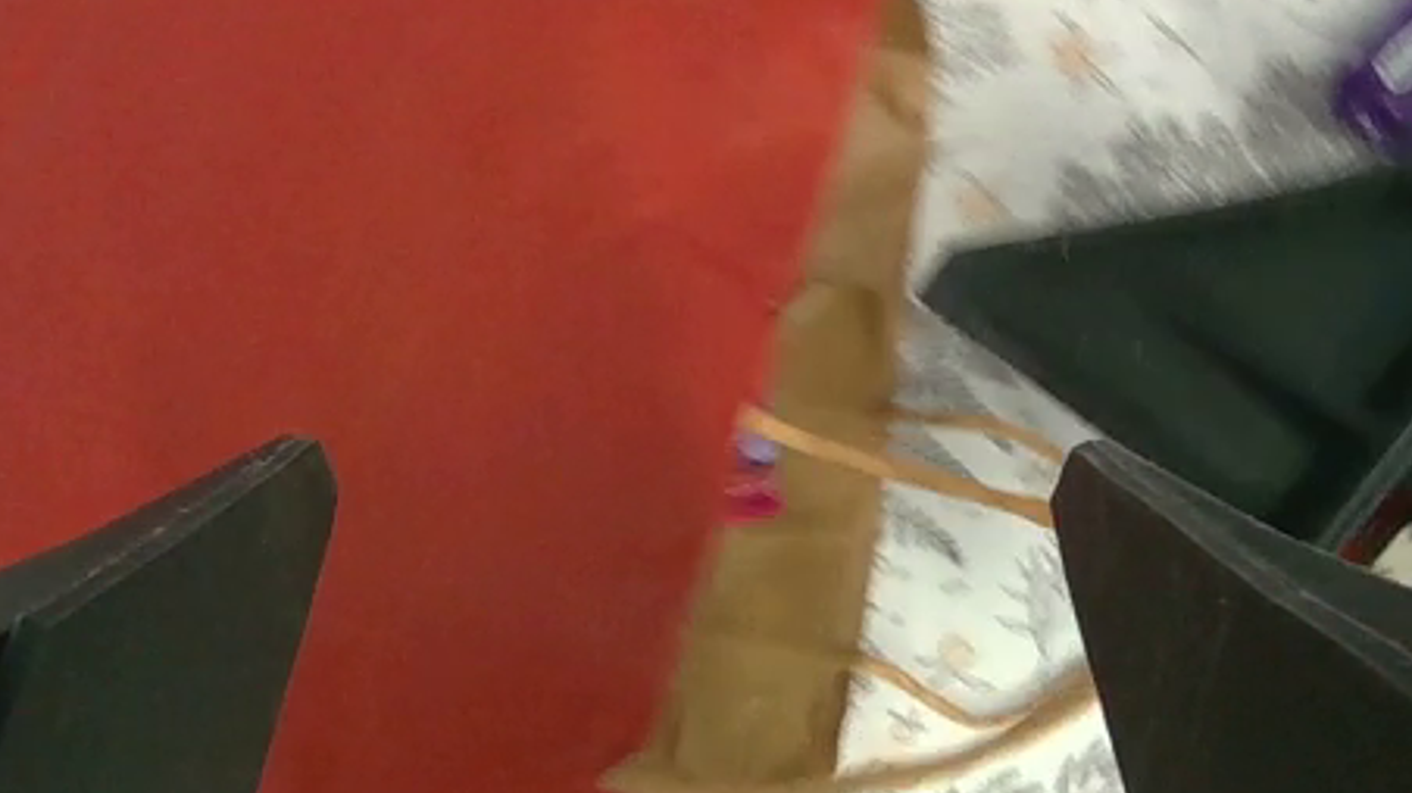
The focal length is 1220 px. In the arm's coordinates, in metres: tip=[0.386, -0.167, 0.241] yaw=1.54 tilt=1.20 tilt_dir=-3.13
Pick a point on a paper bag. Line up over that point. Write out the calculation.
Paper bag: pixel (338, 229)
Where the gripper would land: (781, 611)
Error right in the image ≈ -0.082 m
Error up in the image ≈ 0.066 m
Image right, in the arm's axes = (cos(yaw), sin(yaw)) = (cos(1.54), sin(1.54)) = (0.031, 1.000)
Image up, in the arm's axes = (-sin(yaw), cos(yaw)) = (-1.000, 0.031)
Move = error right · image right + error up · image up = -0.082 · (0.031, 1.000) + 0.066 · (-1.000, 0.031) = (-0.069, -0.080) m
Target = tip + move = (0.386, -0.167) + (-0.069, -0.080) = (0.317, -0.247) m
Distance to move = √((-0.069)² + (-0.080)²) = 0.106 m
Lined up before the move (within 0.02 m)? 0.106 ≥ 0.02, so no
